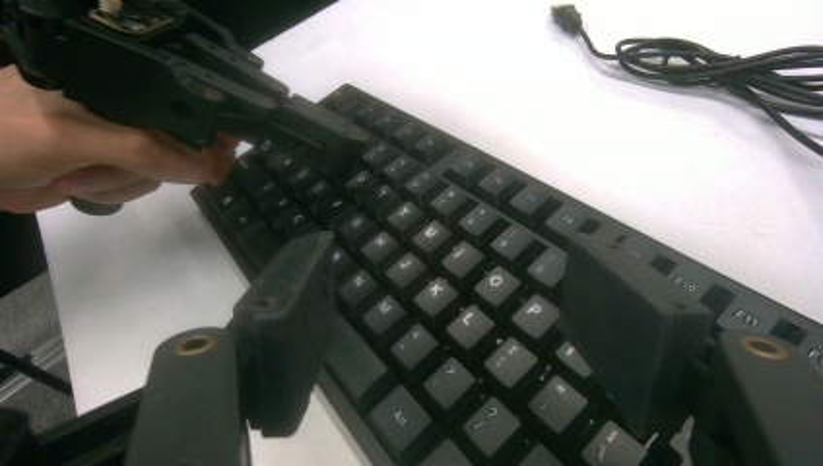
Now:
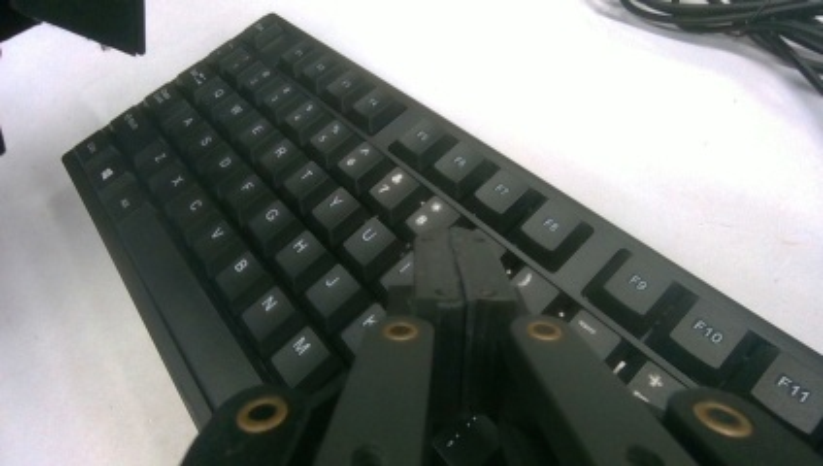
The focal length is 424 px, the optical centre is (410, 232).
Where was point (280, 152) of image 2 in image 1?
[360, 179]
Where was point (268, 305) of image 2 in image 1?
[358, 282]
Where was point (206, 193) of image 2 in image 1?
[304, 210]
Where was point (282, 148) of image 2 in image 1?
[362, 176]
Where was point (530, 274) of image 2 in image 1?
[554, 254]
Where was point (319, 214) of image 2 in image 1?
[392, 220]
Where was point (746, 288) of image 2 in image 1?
[726, 267]
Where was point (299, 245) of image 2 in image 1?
[379, 241]
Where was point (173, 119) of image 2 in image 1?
[276, 160]
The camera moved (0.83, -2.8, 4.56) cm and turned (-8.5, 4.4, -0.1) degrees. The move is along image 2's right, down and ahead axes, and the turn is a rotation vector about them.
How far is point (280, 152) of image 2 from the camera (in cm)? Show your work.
Same point in image 1: (360, 179)
Lens distortion: small
Corrected for the turn = (360, 179) rotated by (8.5, -4.4, 0.1) degrees = (325, 112)
Parallax in x = 325 - 280 = 45 px
Pixels from centre = 325 - 410 = -85 px
Depth = (focal length * move right - pixels from centre * move ahead) / parallax = (424 * 0.83 - (-85) * 4.56) / 45 = (351.92 - (-387.6)) / 45 = 739.52 / 45 = 16.4 cm
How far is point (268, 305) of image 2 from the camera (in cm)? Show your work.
Same point in image 1: (358, 282)
Lens distortion: small
Corrected for the turn = (358, 282) rotated by (8.5, -4.4, 0.1) degrees = (325, 219)
Parallax in y = 219 - 305 = -86 px
Pixels from centre = 219 - 232 = -13 px
Depth = (focal length * move down - pixels from centre * move ahead) / parallax = (424 * (-2.8) - (-13) * 4.56) / (-86) = (-1187.2 - (-59.28)) / (-86) = -1127.92 / (-86) = 13.1 cm
